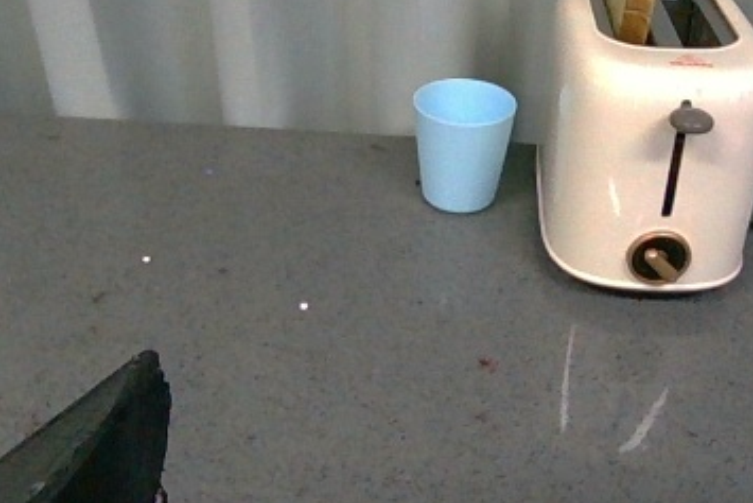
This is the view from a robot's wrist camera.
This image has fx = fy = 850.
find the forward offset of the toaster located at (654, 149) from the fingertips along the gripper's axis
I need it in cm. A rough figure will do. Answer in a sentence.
Only counting the approach direction, the toaster located at (654, 149) is forward of the fingertip plane by 38 cm.
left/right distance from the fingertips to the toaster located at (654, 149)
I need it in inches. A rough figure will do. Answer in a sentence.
In the left-right direction, the toaster located at (654, 149) is displaced from the claw by 5 in right.
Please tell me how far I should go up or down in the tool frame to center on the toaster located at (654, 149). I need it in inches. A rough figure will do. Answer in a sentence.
The up/down offset of the toaster located at (654, 149) from the tool axis, in the gripper's frame, is 6 in down.
